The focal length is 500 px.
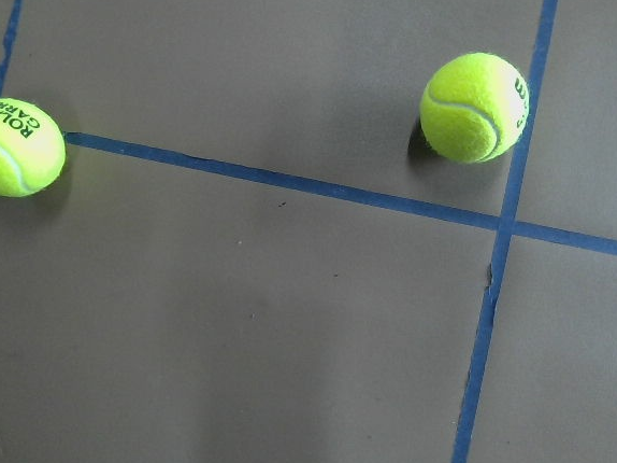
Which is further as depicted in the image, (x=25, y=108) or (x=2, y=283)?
(x=2, y=283)

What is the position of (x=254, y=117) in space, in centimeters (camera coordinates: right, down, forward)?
(-4.1, -8.5, 37.2)

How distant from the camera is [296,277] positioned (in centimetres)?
36.1

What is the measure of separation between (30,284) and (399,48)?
0.328 meters

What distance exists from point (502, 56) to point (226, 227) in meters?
0.236

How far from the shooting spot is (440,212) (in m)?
0.356

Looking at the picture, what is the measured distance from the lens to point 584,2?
0.359 metres

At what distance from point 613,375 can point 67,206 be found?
411mm

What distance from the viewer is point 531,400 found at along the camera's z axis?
34.2 cm

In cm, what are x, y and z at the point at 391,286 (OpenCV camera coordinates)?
(5.9, 4.0, 35.5)

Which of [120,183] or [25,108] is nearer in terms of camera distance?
[25,108]

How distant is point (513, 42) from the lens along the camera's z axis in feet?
1.184

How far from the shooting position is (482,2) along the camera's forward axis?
1.198 feet

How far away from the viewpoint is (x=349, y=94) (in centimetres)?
36.8

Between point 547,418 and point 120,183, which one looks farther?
point 120,183

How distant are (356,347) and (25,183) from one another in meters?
0.255

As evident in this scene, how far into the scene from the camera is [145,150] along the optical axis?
37.6 cm

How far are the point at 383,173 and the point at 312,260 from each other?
0.081 meters

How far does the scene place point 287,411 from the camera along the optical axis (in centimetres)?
35.4

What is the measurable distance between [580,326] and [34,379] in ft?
1.299

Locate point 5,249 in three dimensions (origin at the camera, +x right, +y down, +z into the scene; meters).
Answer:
(-0.232, 0.014, 0.379)
